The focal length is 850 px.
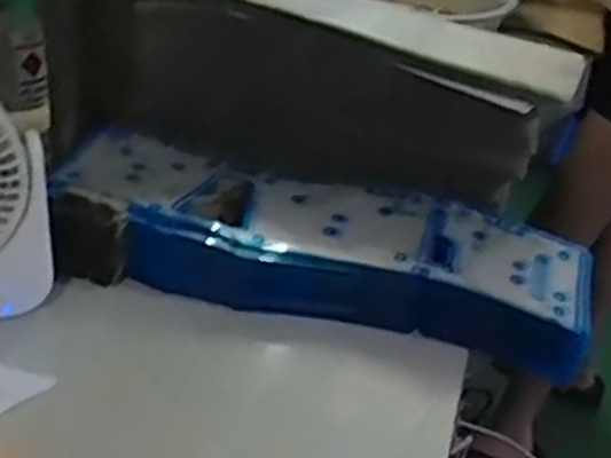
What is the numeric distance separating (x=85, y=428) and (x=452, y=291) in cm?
29.4

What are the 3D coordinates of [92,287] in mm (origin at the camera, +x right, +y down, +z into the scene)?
(-172, 48, 689)

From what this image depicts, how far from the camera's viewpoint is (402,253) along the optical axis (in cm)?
67.8

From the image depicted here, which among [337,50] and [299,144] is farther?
[299,144]

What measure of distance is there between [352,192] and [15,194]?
0.927 ft

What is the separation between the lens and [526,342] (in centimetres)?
67.6

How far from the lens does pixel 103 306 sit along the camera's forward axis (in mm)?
682

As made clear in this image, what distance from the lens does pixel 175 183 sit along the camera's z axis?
2.400ft

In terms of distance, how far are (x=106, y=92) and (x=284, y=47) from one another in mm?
177

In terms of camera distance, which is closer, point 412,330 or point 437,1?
point 412,330

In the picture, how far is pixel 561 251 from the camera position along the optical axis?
2.404 ft

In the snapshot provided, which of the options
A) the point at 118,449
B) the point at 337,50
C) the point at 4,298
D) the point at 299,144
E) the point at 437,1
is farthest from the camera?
the point at 437,1

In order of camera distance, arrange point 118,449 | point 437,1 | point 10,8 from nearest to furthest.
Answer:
point 118,449 → point 10,8 → point 437,1

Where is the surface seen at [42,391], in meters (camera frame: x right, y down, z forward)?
(-0.181, 0.112, 0.590)

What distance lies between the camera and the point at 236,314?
0.686 meters

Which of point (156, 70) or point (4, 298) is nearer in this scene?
point (4, 298)

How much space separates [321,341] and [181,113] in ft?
0.923

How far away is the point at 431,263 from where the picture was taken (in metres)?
0.680

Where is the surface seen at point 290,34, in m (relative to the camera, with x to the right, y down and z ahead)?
(-0.013, -0.173, 0.755)

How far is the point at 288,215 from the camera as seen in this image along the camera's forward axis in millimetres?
738

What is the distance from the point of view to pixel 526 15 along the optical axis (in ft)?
5.920

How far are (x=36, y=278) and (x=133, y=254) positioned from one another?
0.080m

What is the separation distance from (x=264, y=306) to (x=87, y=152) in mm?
219
